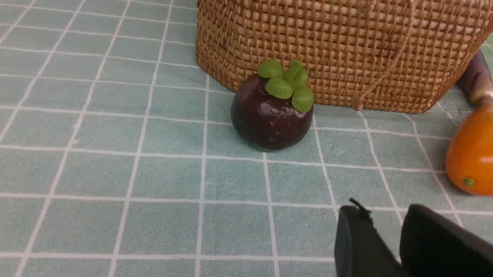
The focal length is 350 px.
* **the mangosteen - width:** 6.1 centimetres
